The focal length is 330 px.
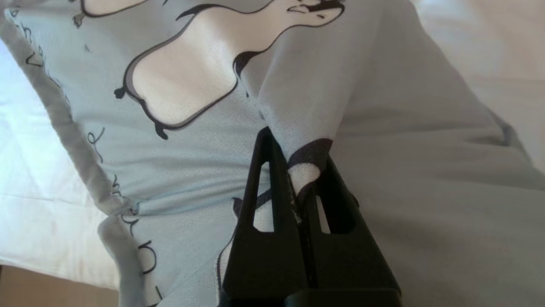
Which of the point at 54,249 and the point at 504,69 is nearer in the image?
the point at 504,69

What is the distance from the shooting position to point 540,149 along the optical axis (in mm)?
387

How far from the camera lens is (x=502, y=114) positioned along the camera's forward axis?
407 millimetres

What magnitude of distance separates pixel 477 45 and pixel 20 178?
87.7 centimetres

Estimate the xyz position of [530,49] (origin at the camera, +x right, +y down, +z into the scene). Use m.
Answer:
(0.319, -0.129, 0.411)

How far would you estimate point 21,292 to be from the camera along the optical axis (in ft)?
5.04

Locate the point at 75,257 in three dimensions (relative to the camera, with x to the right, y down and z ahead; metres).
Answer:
(-0.370, 0.195, 0.609)

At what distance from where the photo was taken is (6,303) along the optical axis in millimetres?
1553

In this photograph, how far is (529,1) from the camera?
42.2 cm

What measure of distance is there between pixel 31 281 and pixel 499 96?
1922 mm

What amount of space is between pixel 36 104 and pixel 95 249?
0.38 meters

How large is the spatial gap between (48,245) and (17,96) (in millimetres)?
374

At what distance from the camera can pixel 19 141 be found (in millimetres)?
720

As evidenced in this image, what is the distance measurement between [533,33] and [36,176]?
0.88 meters

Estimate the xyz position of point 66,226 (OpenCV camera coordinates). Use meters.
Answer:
(-0.397, 0.140, 0.621)

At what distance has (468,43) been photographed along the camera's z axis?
1.438ft

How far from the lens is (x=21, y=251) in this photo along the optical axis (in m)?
0.66

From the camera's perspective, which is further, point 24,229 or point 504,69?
point 24,229

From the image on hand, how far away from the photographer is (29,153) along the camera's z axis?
701 mm

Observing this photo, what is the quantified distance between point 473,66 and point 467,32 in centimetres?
4.9

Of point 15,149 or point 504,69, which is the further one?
point 15,149
